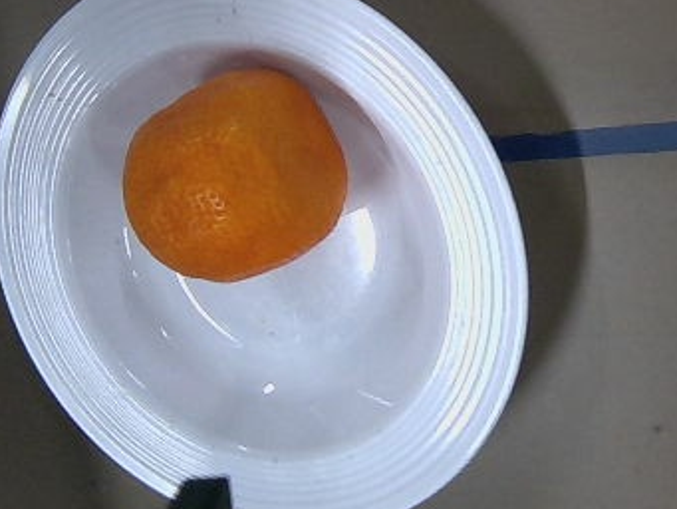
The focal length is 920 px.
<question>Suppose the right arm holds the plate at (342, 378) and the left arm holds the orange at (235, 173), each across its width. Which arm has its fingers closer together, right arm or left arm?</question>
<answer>left arm</answer>
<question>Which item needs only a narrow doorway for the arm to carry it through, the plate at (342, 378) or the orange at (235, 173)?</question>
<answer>the orange</answer>
